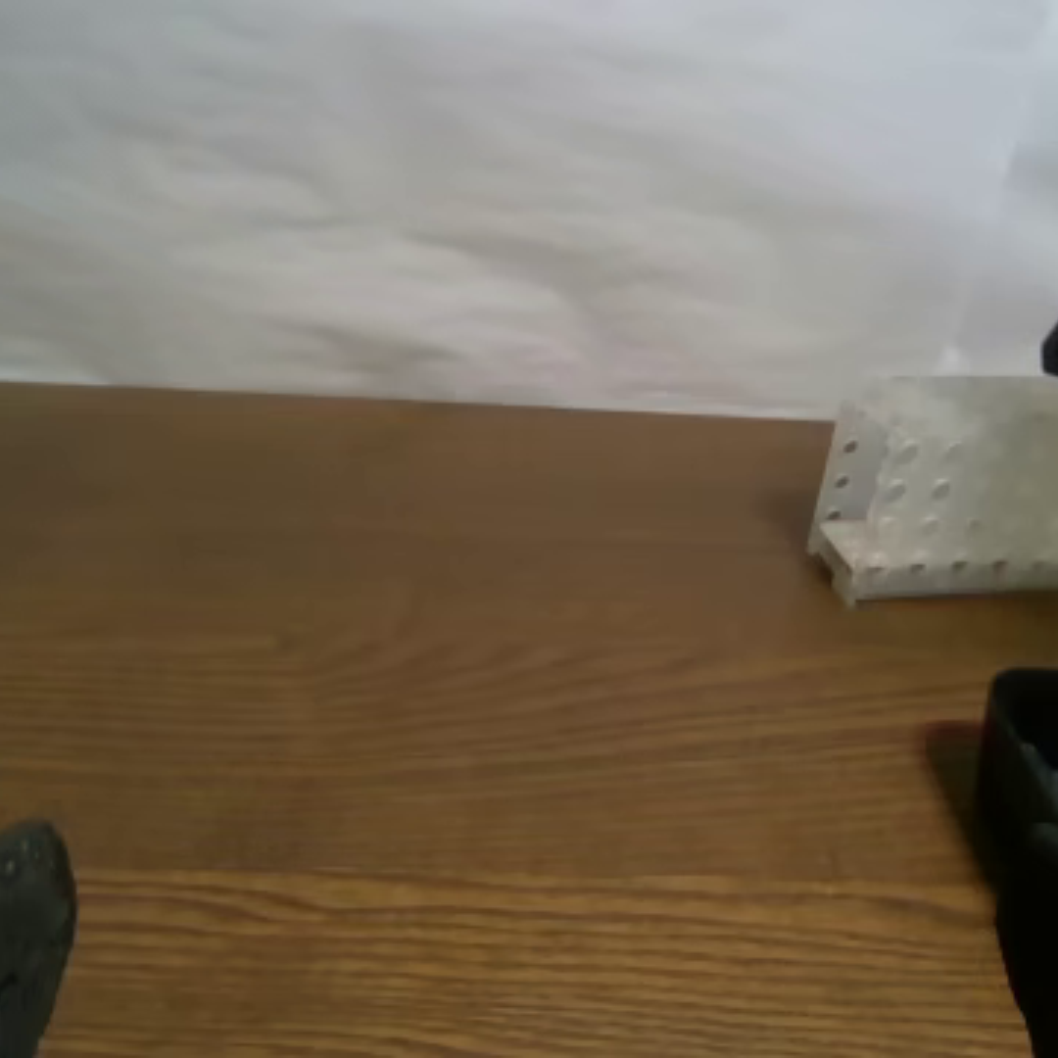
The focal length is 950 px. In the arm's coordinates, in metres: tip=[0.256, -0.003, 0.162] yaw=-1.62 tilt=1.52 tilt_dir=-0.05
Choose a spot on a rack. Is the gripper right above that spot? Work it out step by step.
Rack: pixel (1030, 504)
Going straight down, the gripper lands: below the image
Offset right in the image ≈ 0.233 m
Offset up in the image ≈ 0.336 m
Image right, in the arm's axes = (cos(yaw), sin(yaw)) = (cos(-1.62), sin(-1.62)) = (-0.049, -0.999)
Image up, in the arm's axes = (-sin(yaw), cos(yaw)) = (0.999, -0.049)
Move = offset right * image right + offset up * image up = 0.233 * (-0.049, -0.999) + 0.336 * (0.999, -0.049) = (0.324, -0.249) m
Goal = tip + move = (0.256, -0.003) + (0.324, -0.249) = (0.580, -0.252) m
Distance to move = sqrt(0.324^2 + (-0.249)^2) = 0.409 m
Lined up (within 0.02 m)? 0.409 >= 0.02, so no
